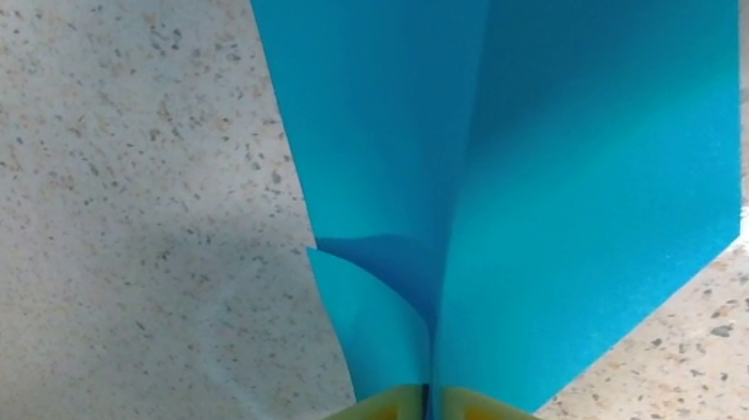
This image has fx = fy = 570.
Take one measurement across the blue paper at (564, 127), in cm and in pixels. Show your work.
True size ≈ 10.3 cm
Edges: (287, 131), (738, 126)
Apparent size = √((738 − 287)² + (131 − 126)²) = 451 px
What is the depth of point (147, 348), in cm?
26.4
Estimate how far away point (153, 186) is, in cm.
19.1
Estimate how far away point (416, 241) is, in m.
0.143
